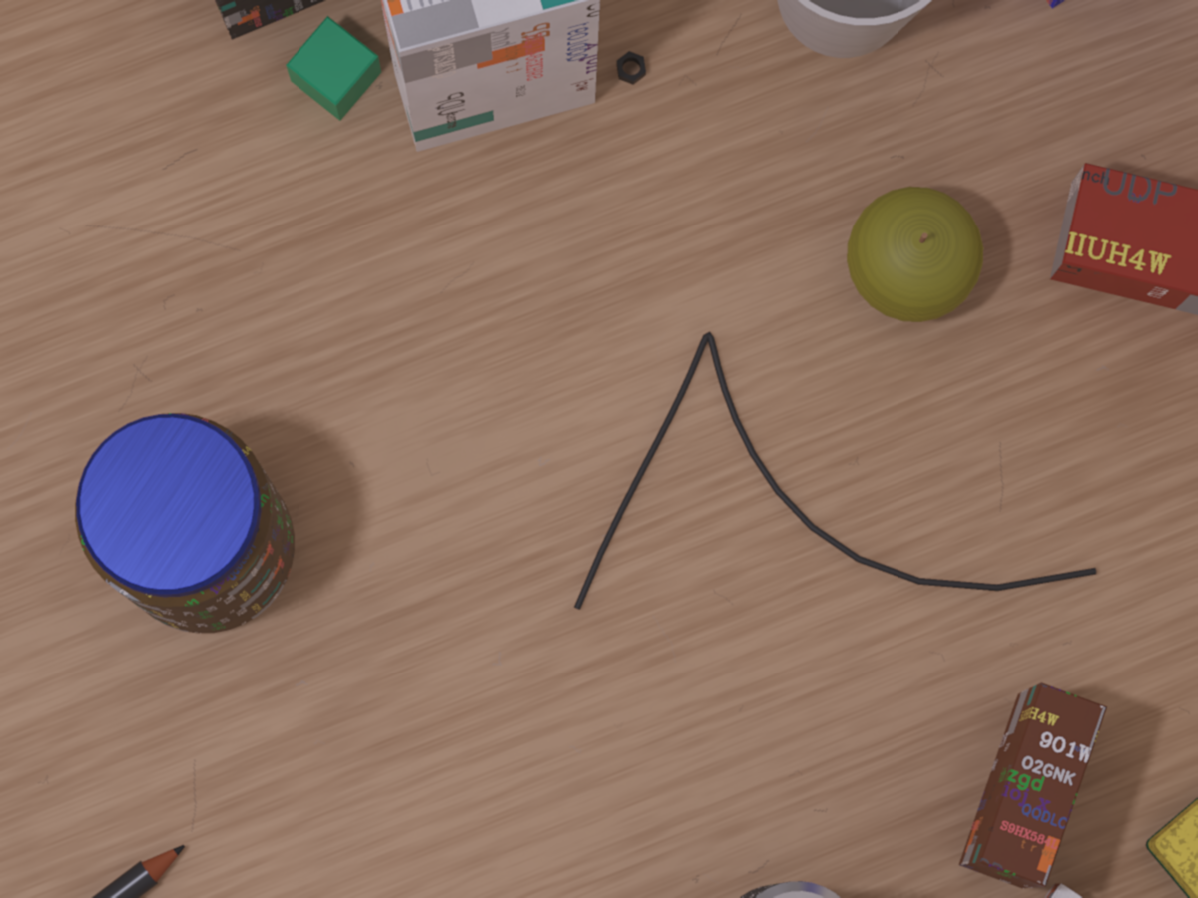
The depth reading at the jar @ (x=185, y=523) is 1.27 m.
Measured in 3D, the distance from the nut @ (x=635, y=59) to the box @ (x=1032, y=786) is 0.39 m.
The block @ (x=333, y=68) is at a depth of 1.42 m.
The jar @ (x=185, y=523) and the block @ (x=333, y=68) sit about 0.26 m from each other.
